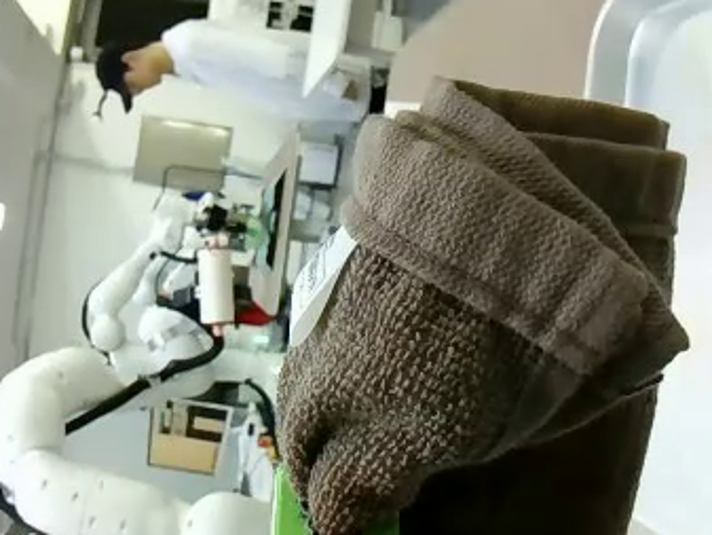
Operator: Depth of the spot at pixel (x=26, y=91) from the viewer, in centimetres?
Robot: The camera is 524.9 centimetres from the spot at pixel (x=26, y=91).
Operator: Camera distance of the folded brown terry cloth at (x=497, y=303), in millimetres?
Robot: Approximately 110 millimetres.
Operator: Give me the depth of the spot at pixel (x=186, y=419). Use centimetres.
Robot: About 342.2 centimetres from the camera.
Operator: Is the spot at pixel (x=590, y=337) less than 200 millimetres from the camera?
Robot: yes
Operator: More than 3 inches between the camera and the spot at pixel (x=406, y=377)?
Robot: yes
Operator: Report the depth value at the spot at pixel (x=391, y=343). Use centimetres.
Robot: Close to 11.4 centimetres.
